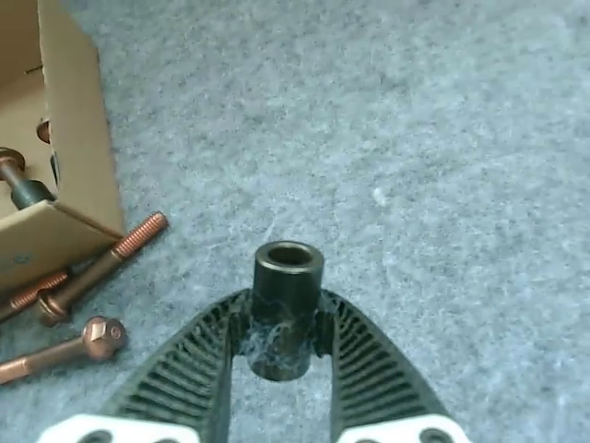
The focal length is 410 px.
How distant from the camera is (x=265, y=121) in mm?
222

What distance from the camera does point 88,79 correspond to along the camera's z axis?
0.240 metres

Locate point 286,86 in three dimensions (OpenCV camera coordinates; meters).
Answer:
(-0.011, -0.074, 0.227)

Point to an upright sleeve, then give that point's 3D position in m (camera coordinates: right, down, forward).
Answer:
(289,268), at (-0.004, 0.012, 0.106)

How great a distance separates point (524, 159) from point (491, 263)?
50 mm

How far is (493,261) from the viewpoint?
17.2 centimetres

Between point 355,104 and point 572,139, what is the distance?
100mm

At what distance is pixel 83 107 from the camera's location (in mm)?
222

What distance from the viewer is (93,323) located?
0.618 feet

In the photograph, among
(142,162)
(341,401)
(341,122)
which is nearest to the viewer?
(341,401)

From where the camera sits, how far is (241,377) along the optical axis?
17.9cm

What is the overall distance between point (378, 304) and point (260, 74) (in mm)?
143

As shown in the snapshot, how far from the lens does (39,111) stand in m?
0.260

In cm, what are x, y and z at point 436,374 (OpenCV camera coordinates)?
(5.1, 5.9, 16.3)

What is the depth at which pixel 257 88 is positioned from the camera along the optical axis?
23.1 cm

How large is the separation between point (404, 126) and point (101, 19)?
0.222 meters

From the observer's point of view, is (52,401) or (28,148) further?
(28,148)

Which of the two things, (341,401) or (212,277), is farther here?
(212,277)
